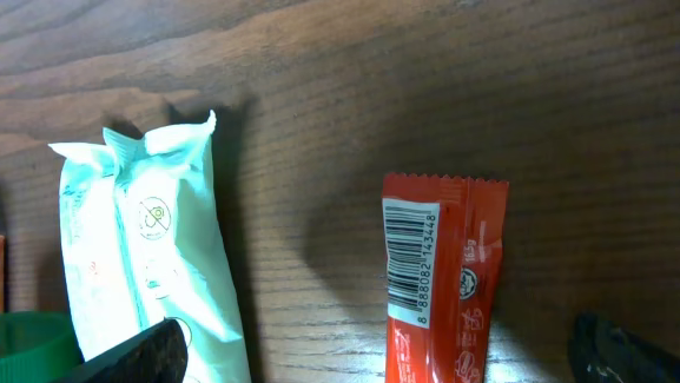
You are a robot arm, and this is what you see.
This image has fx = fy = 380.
(1) Work out how the tool tip must move in its own frame to touch the red sachet located at (442, 211).
Solution: The move is 19mm to the right, 29mm up and 19mm forward.
(2) From the jaws, how far left or right is the green-lidded jar?
Solution: Probably 133mm to the left.
(3) How far are the fingers' ends from the teal pack?
Solution: Around 74mm to the teal pack.
(4) How far is the green-lidded jar in front of your fingers, counting only the gripper's forward direction?
Solution: 42mm from the fingertips.
